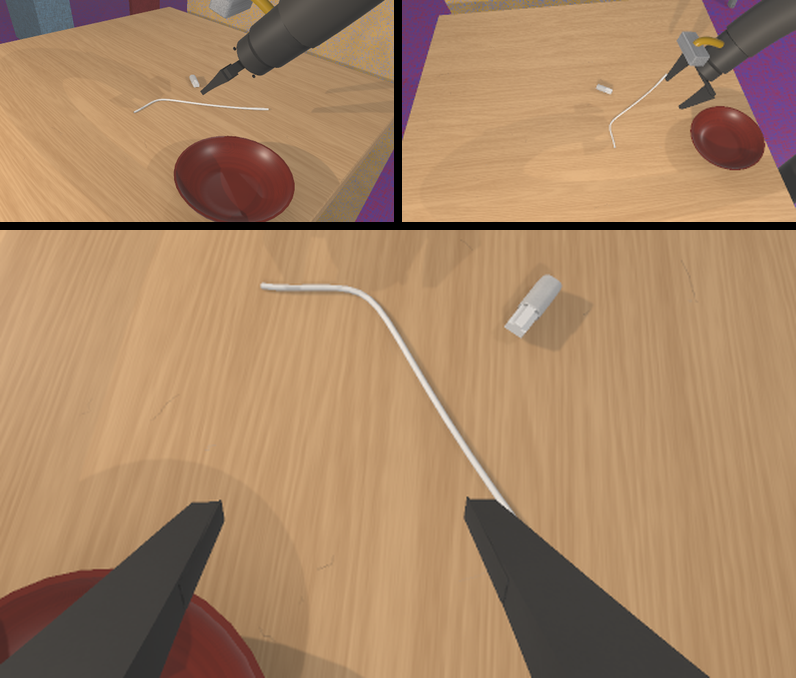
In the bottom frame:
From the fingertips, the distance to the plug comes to 0.178 meters.
